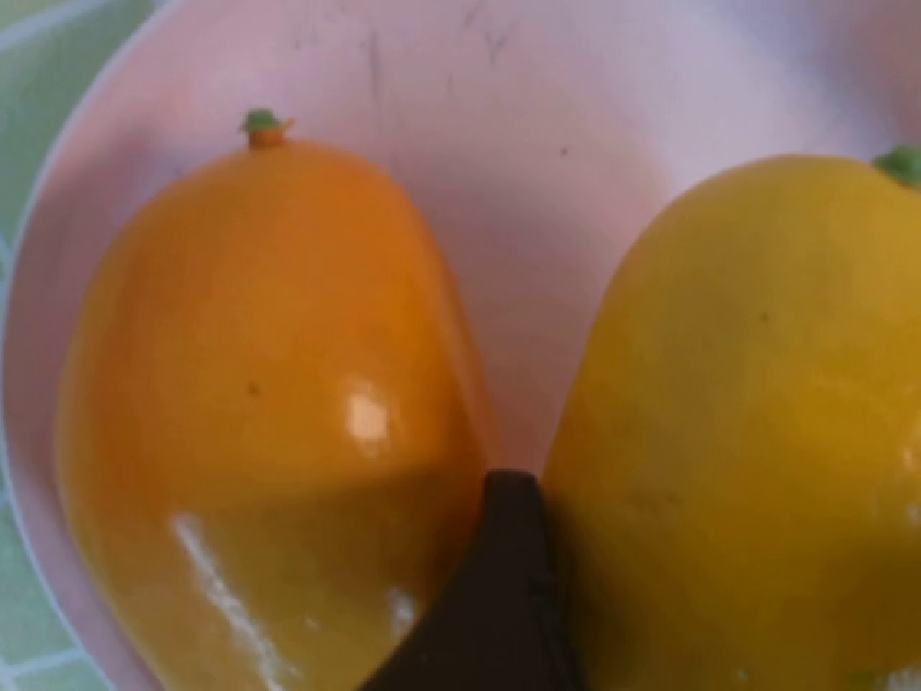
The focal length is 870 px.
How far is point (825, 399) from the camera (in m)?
0.084
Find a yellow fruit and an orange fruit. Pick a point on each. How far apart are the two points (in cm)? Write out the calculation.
Yellow fruit: pixel (749, 362), depth ≈ 8.7 cm
Orange fruit: pixel (275, 405), depth ≈ 10.4 cm
Gap in the image plane ≈ 5.1 cm
Depth gap = 10.4 - 8.7 = 1.7 cm
Straight-line distance = sqrt(gap in the image plane^2 + depth gap^2) = sqrt(5.1^2 + 1.7^2) = 5.4 cm
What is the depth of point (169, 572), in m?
0.110
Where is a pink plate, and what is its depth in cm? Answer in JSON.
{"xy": [547, 144], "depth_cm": 15.3}
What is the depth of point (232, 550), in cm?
10.7
